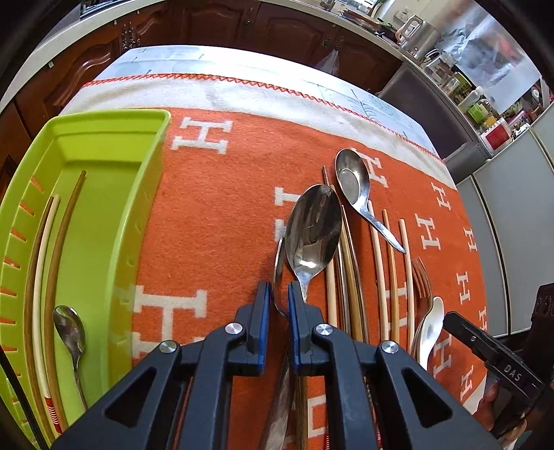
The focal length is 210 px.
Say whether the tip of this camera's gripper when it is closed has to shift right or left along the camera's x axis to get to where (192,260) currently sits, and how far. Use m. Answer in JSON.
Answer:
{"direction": "left", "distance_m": 0.048}

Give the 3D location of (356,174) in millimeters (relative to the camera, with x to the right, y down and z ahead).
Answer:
(75, -55, 182)

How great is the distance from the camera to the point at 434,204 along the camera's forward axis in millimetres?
232

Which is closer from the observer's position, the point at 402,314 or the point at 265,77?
the point at 402,314

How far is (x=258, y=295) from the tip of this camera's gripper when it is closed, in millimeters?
29

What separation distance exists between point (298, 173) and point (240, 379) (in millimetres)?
151

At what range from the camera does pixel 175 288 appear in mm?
107

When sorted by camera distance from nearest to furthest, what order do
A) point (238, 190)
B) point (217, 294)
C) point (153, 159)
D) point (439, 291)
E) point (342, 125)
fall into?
point (153, 159) → point (217, 294) → point (238, 190) → point (439, 291) → point (342, 125)

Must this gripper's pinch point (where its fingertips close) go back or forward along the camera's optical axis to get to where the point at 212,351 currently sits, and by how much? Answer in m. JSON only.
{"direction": "back", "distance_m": 0.067}

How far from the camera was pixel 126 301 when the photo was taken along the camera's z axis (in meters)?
0.082

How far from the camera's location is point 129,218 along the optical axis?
73 mm

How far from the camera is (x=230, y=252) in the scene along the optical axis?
12.5 centimetres

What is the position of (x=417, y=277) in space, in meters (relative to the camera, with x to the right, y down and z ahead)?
(0.131, 0.040, 0.163)

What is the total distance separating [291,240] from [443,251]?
0.692 feet

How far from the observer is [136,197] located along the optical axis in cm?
7.8

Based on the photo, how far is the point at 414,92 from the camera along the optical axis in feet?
2.044

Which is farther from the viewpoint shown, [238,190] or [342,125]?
[342,125]

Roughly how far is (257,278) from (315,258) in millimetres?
39

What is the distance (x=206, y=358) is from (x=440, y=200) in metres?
0.339

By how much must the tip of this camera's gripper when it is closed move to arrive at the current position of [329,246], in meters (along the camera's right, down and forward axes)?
(0.036, -0.026, 0.008)

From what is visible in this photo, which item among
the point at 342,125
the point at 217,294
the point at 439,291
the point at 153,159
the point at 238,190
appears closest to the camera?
the point at 153,159

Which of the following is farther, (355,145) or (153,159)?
(355,145)

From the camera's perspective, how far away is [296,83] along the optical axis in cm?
23.7

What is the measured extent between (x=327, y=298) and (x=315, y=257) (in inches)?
1.13

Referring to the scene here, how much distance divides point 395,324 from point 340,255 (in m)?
0.075

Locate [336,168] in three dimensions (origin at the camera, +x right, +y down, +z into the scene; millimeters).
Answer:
(53, -57, 174)

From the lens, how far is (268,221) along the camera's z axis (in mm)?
141
